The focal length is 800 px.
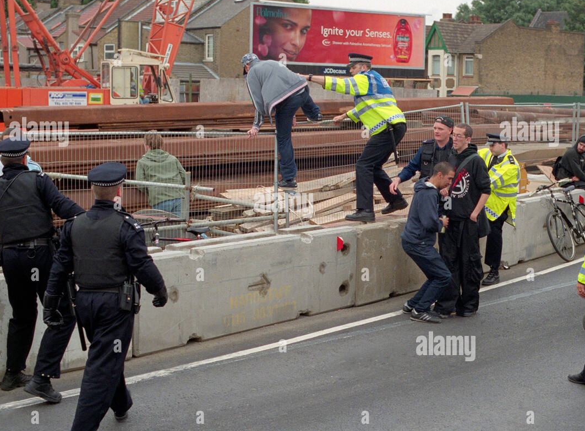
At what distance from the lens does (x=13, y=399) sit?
6671 mm

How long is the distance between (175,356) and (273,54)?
3430cm

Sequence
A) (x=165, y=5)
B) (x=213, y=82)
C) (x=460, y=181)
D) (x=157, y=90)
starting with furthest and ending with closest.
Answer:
1. (x=213, y=82)
2. (x=165, y=5)
3. (x=157, y=90)
4. (x=460, y=181)

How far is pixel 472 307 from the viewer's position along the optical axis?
9.59 meters

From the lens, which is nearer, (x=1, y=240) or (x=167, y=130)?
(x=1, y=240)

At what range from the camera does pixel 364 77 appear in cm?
994

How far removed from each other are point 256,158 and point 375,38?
119ft

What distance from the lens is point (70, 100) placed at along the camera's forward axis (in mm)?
25925

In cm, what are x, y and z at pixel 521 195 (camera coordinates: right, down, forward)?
(380, -33, 1340)

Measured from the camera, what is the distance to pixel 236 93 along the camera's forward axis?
49.2 m

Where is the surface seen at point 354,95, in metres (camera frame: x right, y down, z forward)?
(0.78, -1.51, 10.13)

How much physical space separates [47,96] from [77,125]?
1276 centimetres

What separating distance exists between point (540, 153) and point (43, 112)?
402 inches

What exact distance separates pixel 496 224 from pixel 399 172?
68.0 inches

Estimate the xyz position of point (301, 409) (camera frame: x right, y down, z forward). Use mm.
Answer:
(71, 1574, 6499)

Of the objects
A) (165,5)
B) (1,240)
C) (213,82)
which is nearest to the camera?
(1,240)

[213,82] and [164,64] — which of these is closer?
[164,64]

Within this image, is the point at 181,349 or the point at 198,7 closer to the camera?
the point at 181,349

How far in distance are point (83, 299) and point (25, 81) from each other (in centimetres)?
4208

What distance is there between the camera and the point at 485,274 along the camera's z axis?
11.7 meters

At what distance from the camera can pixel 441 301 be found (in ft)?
31.3

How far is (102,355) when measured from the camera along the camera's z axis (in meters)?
5.66

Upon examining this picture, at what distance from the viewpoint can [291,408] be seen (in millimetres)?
6506
